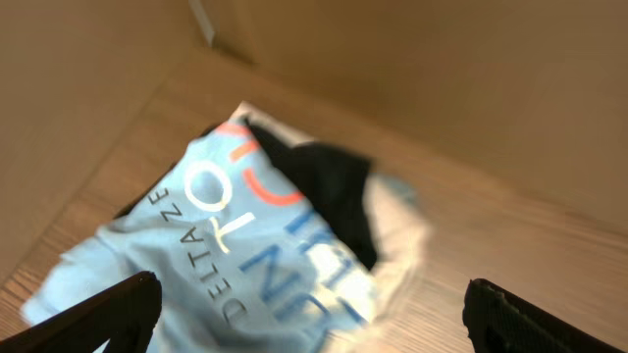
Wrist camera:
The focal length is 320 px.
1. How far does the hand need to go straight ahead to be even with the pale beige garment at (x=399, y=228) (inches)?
7.8
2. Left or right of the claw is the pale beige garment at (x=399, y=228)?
right
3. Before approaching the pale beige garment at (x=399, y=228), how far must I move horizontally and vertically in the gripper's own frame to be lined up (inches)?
right by 3.4; down by 4.6
